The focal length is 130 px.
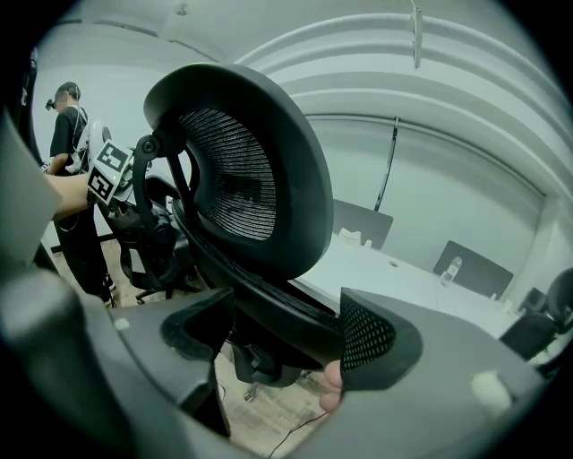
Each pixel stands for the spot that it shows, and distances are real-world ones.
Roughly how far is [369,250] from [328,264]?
393mm

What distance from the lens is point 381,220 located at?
0.738 meters

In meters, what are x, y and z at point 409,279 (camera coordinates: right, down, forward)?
(0.636, 0.277, 0.535)

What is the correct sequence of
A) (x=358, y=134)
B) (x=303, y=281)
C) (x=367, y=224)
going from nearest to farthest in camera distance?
(x=303, y=281) < (x=367, y=224) < (x=358, y=134)

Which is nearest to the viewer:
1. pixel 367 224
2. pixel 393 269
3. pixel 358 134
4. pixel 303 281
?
pixel 303 281

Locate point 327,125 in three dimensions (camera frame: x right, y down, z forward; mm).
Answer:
(370, -936, 1058)

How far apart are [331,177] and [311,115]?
2.188 feet

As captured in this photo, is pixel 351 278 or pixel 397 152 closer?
pixel 351 278

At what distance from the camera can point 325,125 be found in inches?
42.09

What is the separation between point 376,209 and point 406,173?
37.0 cm

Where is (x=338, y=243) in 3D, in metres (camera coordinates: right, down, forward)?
(0.325, 0.109, 0.818)

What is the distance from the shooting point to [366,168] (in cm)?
96.7

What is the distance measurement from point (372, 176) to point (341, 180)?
0.874 feet

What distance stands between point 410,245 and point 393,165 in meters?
0.646

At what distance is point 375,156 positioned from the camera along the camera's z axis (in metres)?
0.904

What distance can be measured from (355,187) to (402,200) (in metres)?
0.389

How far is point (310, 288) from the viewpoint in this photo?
44.3cm

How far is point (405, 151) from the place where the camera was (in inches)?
29.93

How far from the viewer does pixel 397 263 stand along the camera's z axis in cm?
68.5

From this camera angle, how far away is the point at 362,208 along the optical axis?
0.786m

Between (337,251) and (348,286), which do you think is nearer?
(348,286)

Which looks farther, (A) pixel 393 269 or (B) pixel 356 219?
(B) pixel 356 219

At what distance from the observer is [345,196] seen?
3.679 ft
